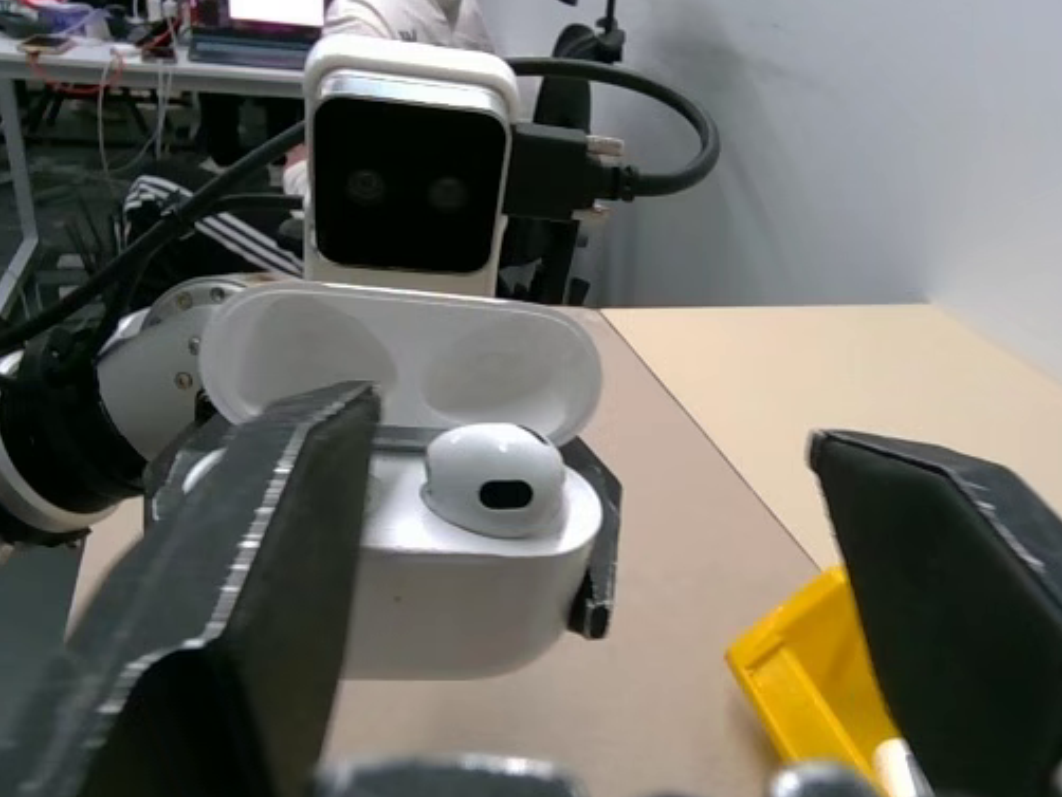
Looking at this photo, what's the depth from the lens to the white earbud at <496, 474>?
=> Approx. 12.4 cm
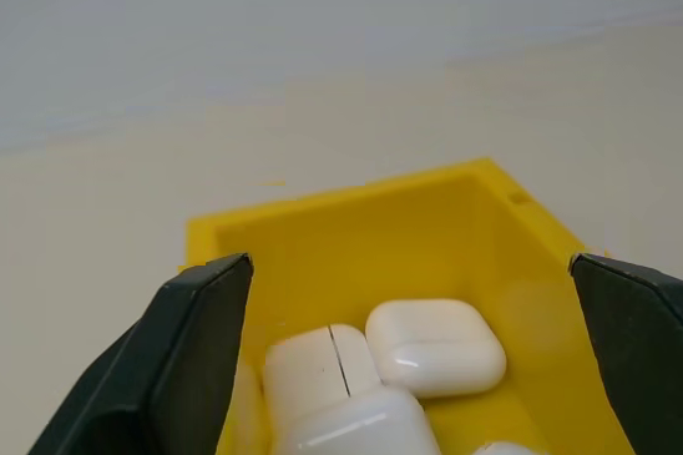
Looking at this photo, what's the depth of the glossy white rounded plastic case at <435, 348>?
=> Approx. 19.7 cm
